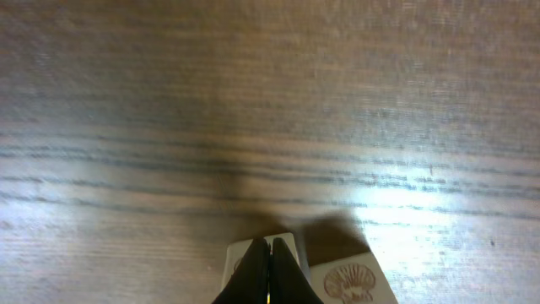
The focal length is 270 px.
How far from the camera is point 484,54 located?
0.315ft

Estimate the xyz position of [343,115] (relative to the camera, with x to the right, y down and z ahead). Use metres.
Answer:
(0.028, -0.013, 0.102)

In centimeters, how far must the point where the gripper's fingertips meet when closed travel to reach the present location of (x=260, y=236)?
2.6

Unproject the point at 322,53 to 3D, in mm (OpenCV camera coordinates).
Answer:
(19, -33, 94)

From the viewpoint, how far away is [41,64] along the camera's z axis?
93 mm

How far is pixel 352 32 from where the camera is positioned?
0.092m

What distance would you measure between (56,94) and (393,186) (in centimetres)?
13.3

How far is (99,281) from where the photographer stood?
0.422ft

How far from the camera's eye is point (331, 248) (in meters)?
0.124

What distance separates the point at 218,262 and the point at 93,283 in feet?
0.202

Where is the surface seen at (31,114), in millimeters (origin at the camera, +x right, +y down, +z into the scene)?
(-86, -13, 99)

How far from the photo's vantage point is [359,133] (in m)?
0.104

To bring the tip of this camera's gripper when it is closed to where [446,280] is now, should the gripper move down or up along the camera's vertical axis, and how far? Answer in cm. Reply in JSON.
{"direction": "down", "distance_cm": 2.9}

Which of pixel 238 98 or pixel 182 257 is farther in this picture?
pixel 182 257

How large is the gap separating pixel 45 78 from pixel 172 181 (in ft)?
0.185

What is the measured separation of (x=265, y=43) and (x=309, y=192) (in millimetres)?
60

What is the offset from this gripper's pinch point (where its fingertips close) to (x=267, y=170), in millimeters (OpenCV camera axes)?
(0, -27, 14)

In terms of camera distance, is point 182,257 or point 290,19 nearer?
point 290,19

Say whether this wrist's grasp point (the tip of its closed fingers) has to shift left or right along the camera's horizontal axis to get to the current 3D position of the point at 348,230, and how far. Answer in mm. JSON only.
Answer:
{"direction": "right", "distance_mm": 36}

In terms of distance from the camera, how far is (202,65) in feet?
0.309

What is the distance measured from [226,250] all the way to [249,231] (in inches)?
0.57

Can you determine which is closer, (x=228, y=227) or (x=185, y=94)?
(x=185, y=94)

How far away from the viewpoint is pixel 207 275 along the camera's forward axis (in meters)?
0.128

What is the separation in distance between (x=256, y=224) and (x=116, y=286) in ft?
0.250

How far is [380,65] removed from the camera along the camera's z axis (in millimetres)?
96
